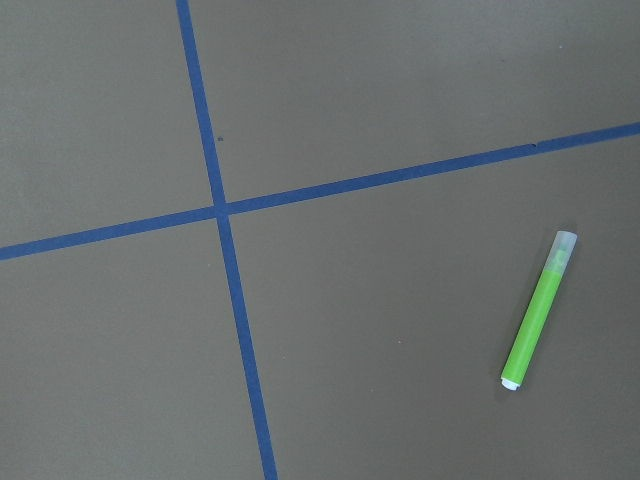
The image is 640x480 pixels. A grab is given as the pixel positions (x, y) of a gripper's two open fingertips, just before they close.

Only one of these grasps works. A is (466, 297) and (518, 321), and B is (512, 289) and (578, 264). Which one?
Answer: B

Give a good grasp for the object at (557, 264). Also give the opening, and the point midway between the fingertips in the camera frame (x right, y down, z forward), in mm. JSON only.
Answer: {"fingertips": [[513, 299], [555, 317]], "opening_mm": 37, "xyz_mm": [175, 54, 379]}

